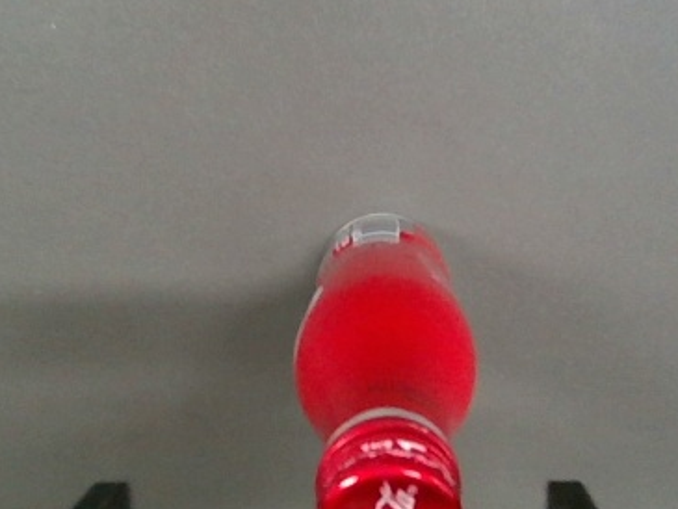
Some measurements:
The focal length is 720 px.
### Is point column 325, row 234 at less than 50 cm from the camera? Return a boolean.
True

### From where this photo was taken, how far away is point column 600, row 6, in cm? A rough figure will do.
I'd say 25 cm.

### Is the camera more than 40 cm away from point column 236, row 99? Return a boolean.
False

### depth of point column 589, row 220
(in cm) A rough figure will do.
I'd estimate 27 cm.

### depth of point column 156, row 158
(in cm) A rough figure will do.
Close to 27 cm.

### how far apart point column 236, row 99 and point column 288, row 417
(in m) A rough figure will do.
About 0.13 m, straight-line.

